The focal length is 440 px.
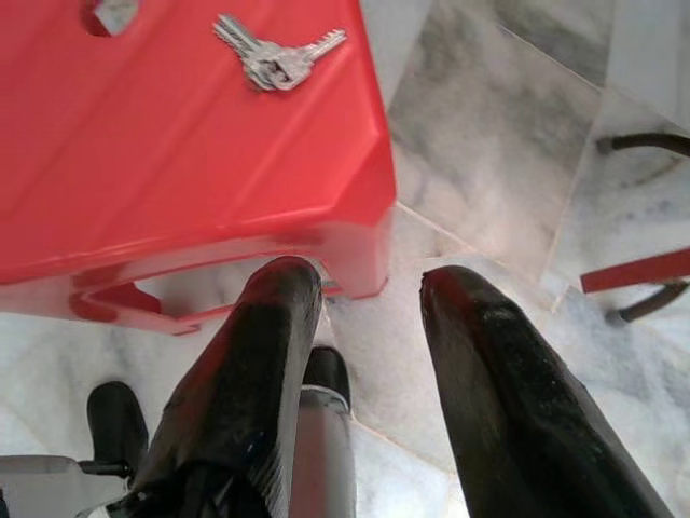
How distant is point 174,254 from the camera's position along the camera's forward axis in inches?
8.97

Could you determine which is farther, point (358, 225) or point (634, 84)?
point (634, 84)

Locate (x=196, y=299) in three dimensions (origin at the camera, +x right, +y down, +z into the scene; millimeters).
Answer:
(-219, 68, 657)

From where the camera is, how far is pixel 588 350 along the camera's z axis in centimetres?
65.9

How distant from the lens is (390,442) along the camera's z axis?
2.083 ft

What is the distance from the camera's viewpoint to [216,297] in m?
0.659

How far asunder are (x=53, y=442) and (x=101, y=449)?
0.355 feet

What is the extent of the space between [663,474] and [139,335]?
0.803 meters

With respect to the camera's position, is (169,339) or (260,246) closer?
(260,246)

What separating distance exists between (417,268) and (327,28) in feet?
1.559

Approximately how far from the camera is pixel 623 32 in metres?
0.728

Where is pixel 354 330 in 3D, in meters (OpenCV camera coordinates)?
(0.018, 0.115, 0.656)

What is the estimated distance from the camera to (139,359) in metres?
0.646

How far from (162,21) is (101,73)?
43mm

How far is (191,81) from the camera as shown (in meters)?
0.230

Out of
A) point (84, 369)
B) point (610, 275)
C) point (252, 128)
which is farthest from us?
point (84, 369)

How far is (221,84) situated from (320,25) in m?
0.062

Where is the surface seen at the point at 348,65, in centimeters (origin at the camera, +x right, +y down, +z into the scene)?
(0.4, -10.0, 23.1)

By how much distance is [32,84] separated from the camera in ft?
0.761

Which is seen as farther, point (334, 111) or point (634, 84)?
point (634, 84)

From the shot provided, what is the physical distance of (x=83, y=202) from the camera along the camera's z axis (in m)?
0.226

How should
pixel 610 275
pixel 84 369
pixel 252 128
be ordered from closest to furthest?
pixel 252 128 < pixel 610 275 < pixel 84 369

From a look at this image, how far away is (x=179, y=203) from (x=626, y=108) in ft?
2.515
